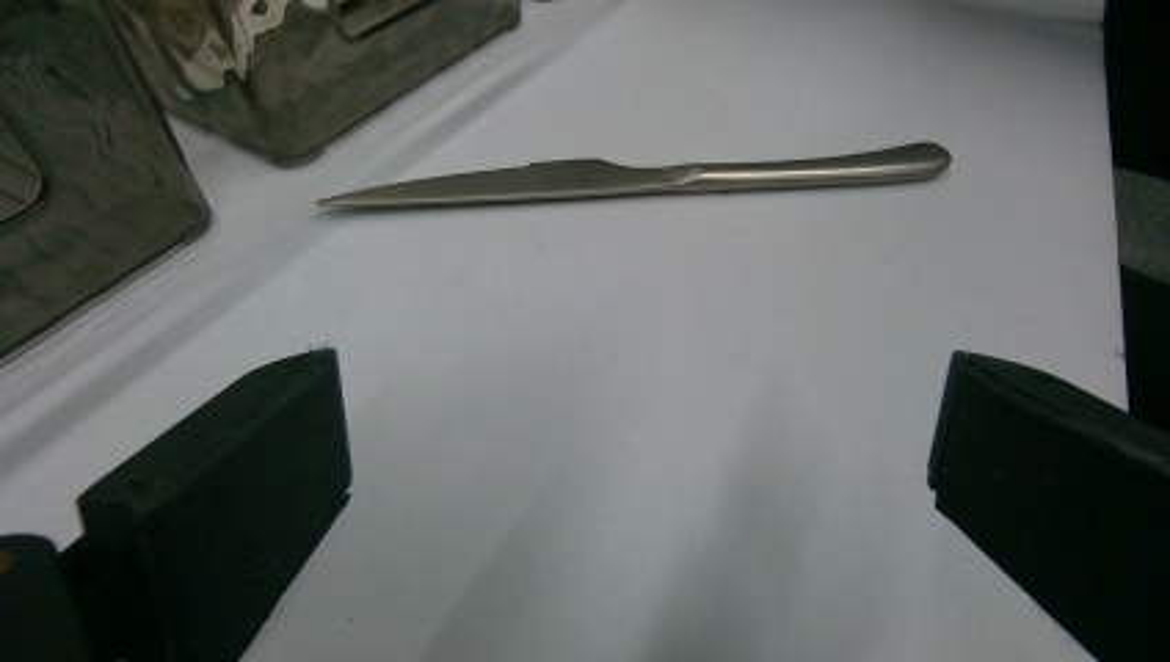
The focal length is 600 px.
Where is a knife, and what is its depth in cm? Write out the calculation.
Pixel: (591, 177)
Endpoints: (356, 191), (949, 161)
Size in the image = sqrt((949 - 356)^2 + (191 - 161)^2) = 594 px
Actual size ≈ 22.2 cm
Distance = focal length * actual size / size in the image = 600 * 22.2 / 594 = 22.4 cm
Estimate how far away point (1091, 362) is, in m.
0.184
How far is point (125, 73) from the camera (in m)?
0.151
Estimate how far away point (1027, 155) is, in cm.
25.2
